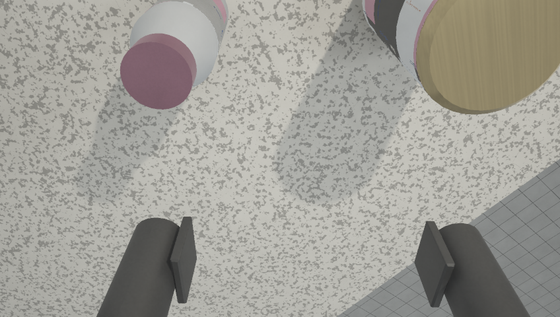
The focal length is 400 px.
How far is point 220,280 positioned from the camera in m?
0.413

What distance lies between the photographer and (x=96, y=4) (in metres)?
0.266

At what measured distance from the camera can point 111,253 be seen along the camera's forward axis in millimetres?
388

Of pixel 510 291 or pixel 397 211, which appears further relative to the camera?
pixel 397 211

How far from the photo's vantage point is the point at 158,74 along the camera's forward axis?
6.64 inches

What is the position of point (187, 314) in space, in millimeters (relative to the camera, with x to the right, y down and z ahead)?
(-102, 172, 441)

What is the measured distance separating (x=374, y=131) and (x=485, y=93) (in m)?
0.149

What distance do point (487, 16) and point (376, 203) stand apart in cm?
22.8

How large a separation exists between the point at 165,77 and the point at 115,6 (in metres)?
0.133

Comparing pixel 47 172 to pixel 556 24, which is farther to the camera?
pixel 47 172

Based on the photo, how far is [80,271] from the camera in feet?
1.311

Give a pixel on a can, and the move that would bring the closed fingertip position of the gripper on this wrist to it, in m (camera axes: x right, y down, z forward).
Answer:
(471, 47), offset (0.072, -0.068, 0.056)

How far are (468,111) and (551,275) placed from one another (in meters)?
1.521

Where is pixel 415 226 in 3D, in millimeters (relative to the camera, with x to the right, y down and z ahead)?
(130, 65, 382)

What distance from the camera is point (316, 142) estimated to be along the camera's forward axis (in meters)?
0.328

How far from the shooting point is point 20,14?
0.877 feet

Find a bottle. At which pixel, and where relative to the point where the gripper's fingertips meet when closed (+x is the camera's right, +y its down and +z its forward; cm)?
(173, 50), offset (-5.1, -6.6, 5.5)

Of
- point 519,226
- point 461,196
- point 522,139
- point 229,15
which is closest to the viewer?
point 229,15

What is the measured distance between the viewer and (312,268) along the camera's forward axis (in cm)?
40.8
